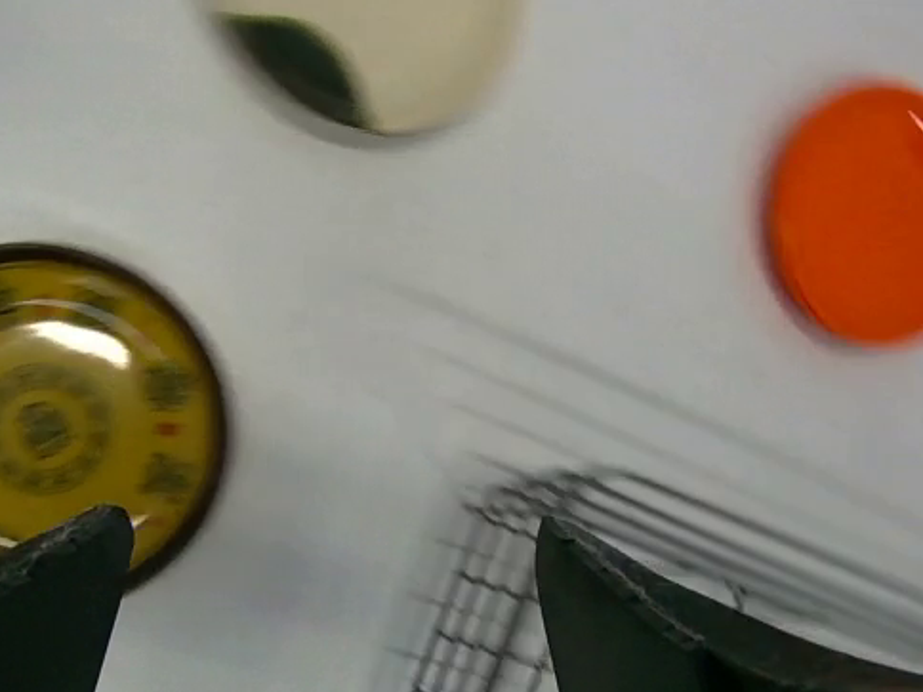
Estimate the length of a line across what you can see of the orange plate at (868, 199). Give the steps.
Physical size ≈ 14.7 cm
Edges: (867, 86), (867, 344)
Size in pixels = 344 − 86 = 258 px
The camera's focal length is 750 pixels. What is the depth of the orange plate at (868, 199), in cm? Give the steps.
Distance from the camera = focal length × physical size / size in pixels = 750 × 14.7 / 258 = 42.7 cm
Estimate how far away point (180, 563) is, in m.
0.342
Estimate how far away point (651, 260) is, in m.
0.406
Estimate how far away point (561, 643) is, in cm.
12.9
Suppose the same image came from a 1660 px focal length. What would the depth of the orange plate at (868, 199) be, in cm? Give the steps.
Distance from the camera = focal length × physical size / size in pixels = 1660 × 14.7 / 258 = 94.6 cm
